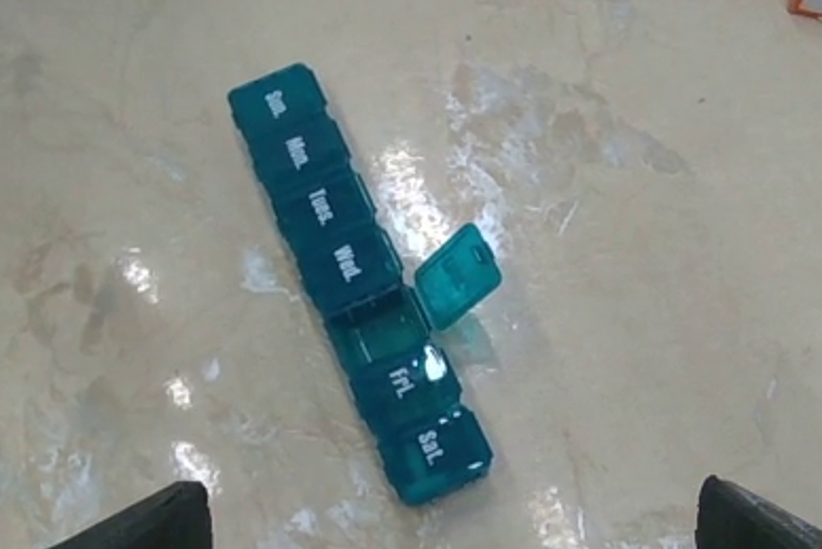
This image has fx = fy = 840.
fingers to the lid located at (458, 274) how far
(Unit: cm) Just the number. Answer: 18.8
